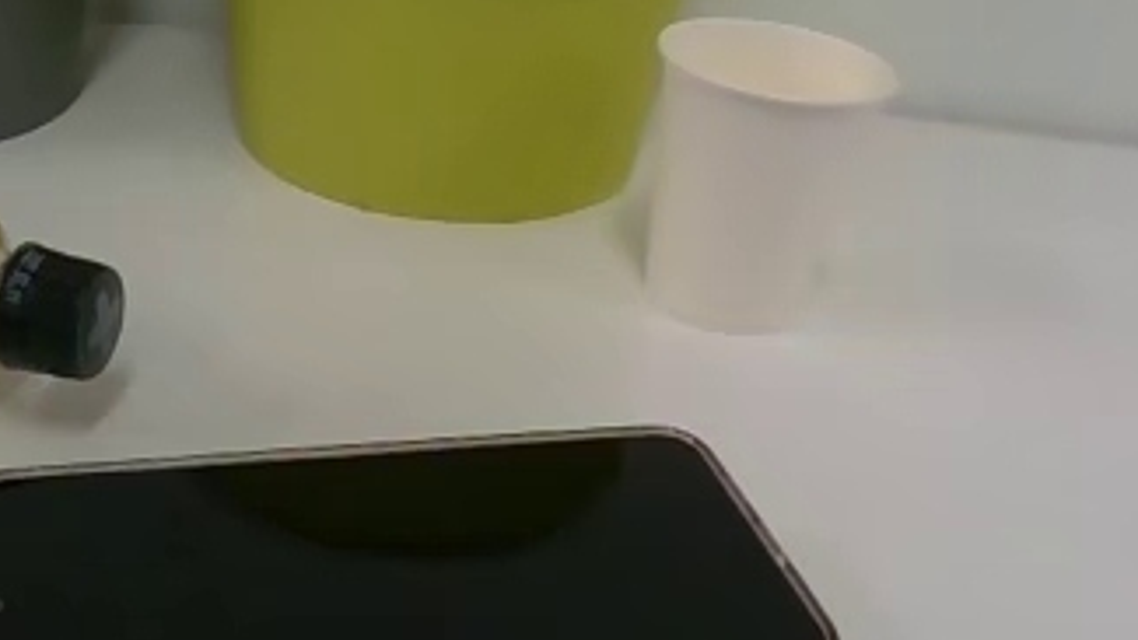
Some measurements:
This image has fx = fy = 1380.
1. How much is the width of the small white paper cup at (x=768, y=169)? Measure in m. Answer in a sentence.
The width of the small white paper cup at (x=768, y=169) is 0.062m.
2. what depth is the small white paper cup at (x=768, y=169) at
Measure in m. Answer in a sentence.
The small white paper cup at (x=768, y=169) has a depth from the camera of 0.400m.
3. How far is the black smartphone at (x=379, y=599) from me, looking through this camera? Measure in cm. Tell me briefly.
The black smartphone at (x=379, y=599) sits 25.8cm from the camera.
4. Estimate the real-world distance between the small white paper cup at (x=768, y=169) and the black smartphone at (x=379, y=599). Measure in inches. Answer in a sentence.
The black smartphone at (x=379, y=599) lies at a distance from the small white paper cup at (x=768, y=169) of about 8.2in.
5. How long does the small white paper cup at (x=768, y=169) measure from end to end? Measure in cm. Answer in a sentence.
The actual length of the small white paper cup at (x=768, y=169) is close to 9.9cm.
